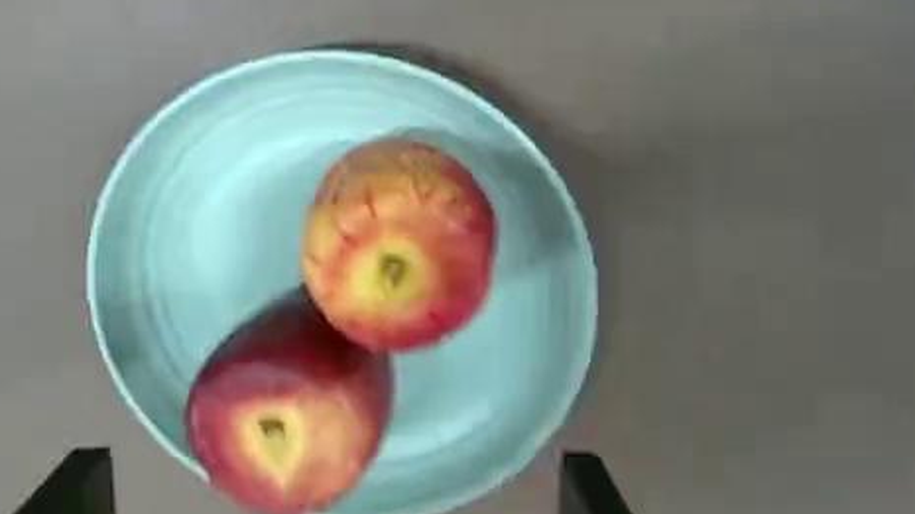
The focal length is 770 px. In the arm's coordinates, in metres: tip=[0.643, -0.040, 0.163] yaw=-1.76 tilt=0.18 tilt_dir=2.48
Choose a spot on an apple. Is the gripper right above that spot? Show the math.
Apple: pixel (402, 219)
Where the gripper would land: (384, 288)
Error right in the picture ≈ 0.006 m
Error up in the picture ≈ 0.023 m
Picture right, in the arm's axes = (cos(yaw), sin(yaw)) = (cos(-1.76), sin(-1.76)) = (-0.188, -0.982)
Picture up, in the arm's axes = (-sin(yaw), cos(yaw)) = (0.982, -0.188)
Move = error right · picture right + error up · picture up = 0.006 · (-0.188, -0.982) + 0.023 · (0.982, -0.188) = (0.021, -0.010) m
New position = tip + move = (0.643, -0.040) + (0.021, -0.010) = (0.664, -0.050) m
Length of the move = √(0.021² + (-0.010)²) = 0.023 m
Lined up (within 0.02 m)? 0.023 ≥ 0.02, so no
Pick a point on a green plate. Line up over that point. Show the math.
Green plate: pixel (205, 199)
Where the gripper would land: (384, 288)
Error right in the picture ≈ -0.078 m
Error up in the picture ≈ 0.013 m
Picture right, in the arm's axes = (cos(yaw), sin(yaw)) = (cos(-1.76), sin(-1.76)) = (-0.188, -0.982)
Picture up, in the arm's axes = (-sin(yaw), cos(yaw)) = (0.982, -0.188)
Move = error right · picture right + error up · picture up = -0.078 · (-0.188, -0.982) + 0.013 · (0.982, -0.188) = (0.027, 0.074) m
New position = tip + move = (0.643, -0.040) + (0.027, 0.074) = (0.670, 0.034) m
Length of the move = √(0.027² + 0.074²) = 0.079 m
Lined up before moving (within 0.02 m)? 0.079 ≥ 0.02, so no
